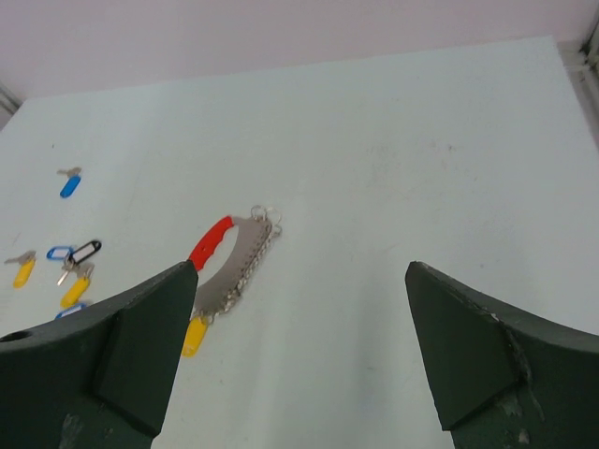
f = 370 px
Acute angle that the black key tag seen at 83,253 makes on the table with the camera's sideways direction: 35°
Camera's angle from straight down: 35°
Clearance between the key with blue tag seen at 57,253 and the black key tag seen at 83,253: 0.5 in
